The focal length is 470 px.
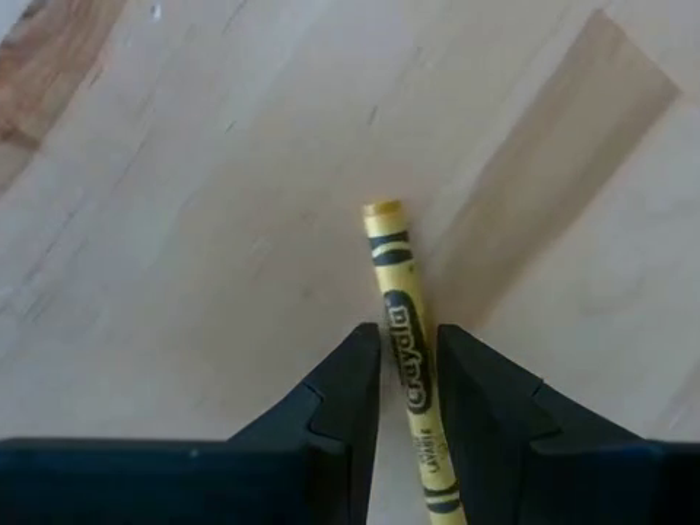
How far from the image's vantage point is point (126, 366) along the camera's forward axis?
0.10m

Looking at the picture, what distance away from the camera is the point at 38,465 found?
34 mm

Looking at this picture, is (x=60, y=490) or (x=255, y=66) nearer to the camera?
(x=60, y=490)

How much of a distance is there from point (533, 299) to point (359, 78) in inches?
2.66

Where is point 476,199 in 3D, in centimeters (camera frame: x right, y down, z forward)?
(3.0, -1.5, 11.1)

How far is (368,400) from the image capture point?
7.1 cm

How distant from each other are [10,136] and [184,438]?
0.07 m

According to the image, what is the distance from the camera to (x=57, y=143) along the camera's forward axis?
0.10 m

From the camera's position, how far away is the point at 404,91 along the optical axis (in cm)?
10.5

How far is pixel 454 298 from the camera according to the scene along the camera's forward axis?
11.3 centimetres

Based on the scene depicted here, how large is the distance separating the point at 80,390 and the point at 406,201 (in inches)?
3.23

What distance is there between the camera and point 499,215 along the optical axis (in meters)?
0.11

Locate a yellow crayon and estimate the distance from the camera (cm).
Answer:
(403, 328), 10.5 cm

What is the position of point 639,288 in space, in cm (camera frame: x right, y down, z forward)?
(7.7, 0.7, 12.1)

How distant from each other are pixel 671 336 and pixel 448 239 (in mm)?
71

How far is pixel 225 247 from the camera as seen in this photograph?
4.09 inches

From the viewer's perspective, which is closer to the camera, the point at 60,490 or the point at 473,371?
the point at 60,490

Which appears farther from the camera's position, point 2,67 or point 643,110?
point 643,110
